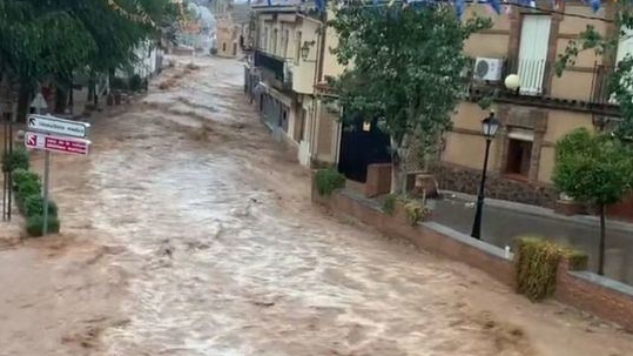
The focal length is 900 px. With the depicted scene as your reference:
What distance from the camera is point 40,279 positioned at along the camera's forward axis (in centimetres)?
1524

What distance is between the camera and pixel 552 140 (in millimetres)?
24060

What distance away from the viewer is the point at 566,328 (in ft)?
46.2

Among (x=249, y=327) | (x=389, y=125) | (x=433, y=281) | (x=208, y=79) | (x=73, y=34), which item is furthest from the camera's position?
(x=208, y=79)

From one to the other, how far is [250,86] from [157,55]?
22.2 meters

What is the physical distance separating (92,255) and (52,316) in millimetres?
3559

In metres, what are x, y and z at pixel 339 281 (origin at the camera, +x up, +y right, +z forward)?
(-1.87, 0.42, 16.35)

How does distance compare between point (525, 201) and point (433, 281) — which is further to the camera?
point (525, 201)

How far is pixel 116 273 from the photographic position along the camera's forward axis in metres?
16.0

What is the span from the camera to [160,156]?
101 feet

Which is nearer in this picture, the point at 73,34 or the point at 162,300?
the point at 162,300

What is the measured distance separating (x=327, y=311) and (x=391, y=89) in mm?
7686

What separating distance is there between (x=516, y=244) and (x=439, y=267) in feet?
5.80

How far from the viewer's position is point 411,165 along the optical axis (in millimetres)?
23882

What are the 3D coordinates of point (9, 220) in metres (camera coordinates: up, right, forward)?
(-0.92, -6.69, 19.29)

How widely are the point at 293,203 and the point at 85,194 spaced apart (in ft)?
18.0

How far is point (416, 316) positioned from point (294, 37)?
72.4ft

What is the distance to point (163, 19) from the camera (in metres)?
40.3

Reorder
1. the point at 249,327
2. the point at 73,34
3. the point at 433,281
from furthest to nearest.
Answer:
1. the point at 73,34
2. the point at 433,281
3. the point at 249,327

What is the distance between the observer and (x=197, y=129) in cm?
3886

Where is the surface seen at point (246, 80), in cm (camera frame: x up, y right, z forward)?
(649, -470, 6025)

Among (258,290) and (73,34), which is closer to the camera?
(258,290)

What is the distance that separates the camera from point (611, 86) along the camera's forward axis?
44.5 ft
